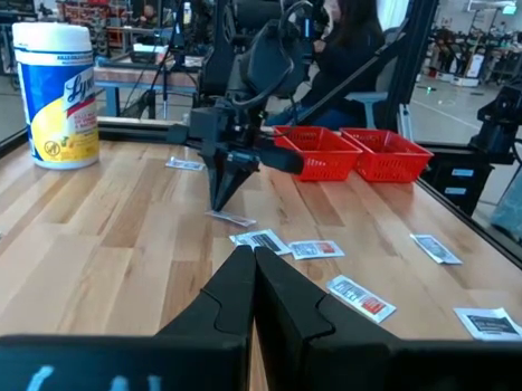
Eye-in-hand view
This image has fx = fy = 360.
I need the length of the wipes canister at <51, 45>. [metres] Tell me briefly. The estimated length of the wipes canister at <51, 45> is 0.210 metres.
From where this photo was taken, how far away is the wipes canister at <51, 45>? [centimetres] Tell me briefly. The wipes canister at <51, 45> appears at a camera distance of 50.1 centimetres.
